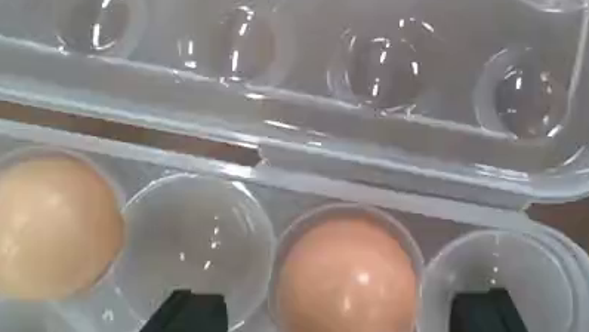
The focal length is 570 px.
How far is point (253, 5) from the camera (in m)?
0.181
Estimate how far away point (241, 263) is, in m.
0.181
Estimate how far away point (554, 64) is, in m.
0.183
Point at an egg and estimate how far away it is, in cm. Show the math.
Location: (43, 226)
Opposite edges: (42, 157), (42, 298)
Span in the image = 298 - 157 = 141 px
Physical span ≈ 4.1 cm
Depth = focal length * physical span / span in the image = 570 * 4.1 / 141 = 16.6 cm
